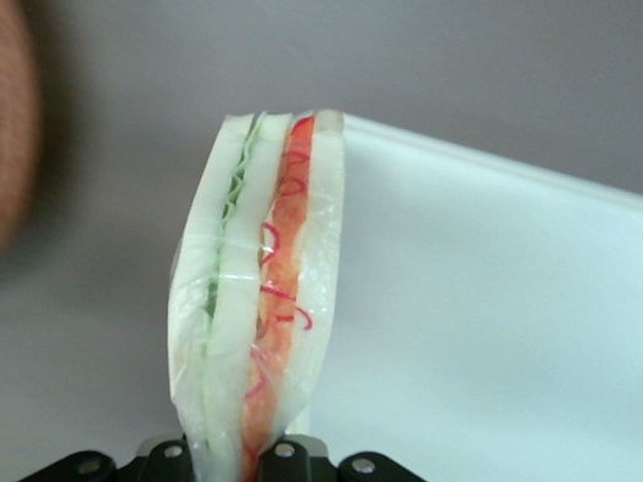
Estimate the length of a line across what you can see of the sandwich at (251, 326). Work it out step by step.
True size: about 4.5 cm
Edge pixels: (168, 319), (329, 334)
Apparent size = sqrt((329 - 168)^2 + (334 - 319)^2) = 162 px
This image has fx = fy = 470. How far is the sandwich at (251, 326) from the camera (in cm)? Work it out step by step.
Depth = focal length * true size / apparent size = 470 * 4.5 / 162 = 13.1 cm
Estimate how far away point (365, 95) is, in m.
0.271
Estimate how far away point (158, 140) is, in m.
0.290
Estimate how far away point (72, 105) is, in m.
0.285
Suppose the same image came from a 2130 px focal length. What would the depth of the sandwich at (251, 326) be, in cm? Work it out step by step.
Depth = focal length * true size / apparent size = 2130 * 4.5 / 162 = 59.2 cm
